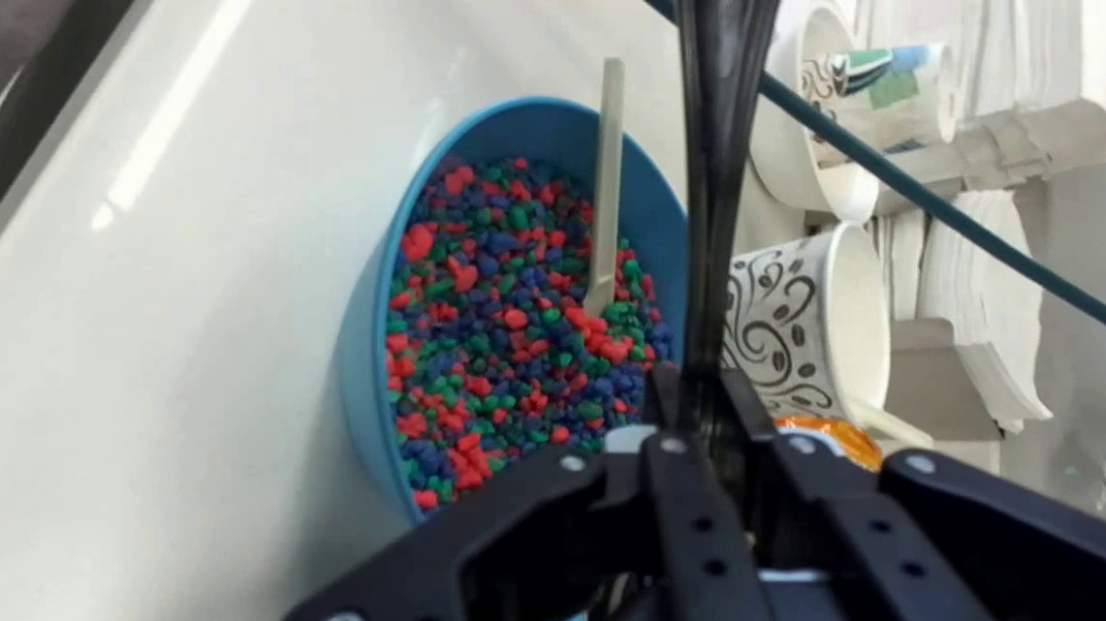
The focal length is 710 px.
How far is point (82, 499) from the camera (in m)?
0.18
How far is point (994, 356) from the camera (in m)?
0.46
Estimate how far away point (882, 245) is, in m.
0.53
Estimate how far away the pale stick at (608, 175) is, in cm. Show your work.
Actual size ~ 9.4 cm
Opposite edges: (597, 316), (619, 58)
Apparent size = sqrt((619 - 597)**2 + (316 - 58)**2) = 259 px
Depth = focal length * actual size / apparent size = 710 * 9.4 / 259 = 25.8 cm
